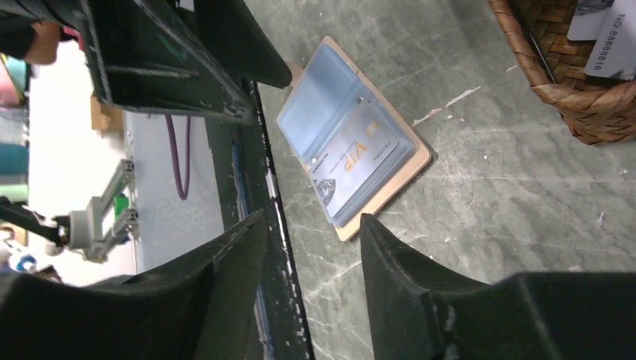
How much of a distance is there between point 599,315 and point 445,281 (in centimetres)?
4.2

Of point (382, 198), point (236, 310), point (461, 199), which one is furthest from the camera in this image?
point (382, 198)

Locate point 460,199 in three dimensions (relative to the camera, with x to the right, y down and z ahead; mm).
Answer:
(89, 13, 210)

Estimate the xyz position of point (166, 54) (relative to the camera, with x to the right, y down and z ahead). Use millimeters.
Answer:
(-86, -68, 177)

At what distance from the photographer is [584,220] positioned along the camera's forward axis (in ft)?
0.539

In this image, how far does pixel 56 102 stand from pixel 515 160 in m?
3.121

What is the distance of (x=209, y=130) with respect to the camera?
0.471 m

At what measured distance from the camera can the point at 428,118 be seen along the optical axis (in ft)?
0.750

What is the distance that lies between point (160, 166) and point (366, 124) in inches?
19.98

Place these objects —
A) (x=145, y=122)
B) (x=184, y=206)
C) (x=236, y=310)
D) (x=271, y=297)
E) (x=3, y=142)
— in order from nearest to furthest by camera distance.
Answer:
(x=236, y=310) → (x=271, y=297) → (x=184, y=206) → (x=145, y=122) → (x=3, y=142)

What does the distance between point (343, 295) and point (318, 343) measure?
2.34 inches

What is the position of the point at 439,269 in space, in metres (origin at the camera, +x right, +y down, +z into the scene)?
(0.029, 0.023, 0.082)

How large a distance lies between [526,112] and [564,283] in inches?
7.24

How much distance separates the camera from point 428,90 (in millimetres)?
229

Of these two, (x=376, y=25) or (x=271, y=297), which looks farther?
(x=271, y=297)

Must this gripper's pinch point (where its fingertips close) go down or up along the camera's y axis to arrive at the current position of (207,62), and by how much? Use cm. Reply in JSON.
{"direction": "up", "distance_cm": 8.1}

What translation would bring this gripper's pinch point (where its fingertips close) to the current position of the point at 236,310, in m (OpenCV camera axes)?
(-0.021, 0.021, -0.051)

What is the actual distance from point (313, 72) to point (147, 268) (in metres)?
0.576

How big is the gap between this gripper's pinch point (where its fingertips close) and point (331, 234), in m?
0.147

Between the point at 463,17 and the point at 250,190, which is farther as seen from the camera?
the point at 250,190

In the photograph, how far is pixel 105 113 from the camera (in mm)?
2472

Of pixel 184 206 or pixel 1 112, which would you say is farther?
pixel 1 112

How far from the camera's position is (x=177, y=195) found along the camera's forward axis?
553mm

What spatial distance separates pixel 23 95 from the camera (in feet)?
7.697

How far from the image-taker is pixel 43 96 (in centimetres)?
238.4

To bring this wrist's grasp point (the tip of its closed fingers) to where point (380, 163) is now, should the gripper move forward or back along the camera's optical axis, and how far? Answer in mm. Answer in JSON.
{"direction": "forward", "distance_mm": 88}

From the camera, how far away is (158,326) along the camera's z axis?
5.4cm
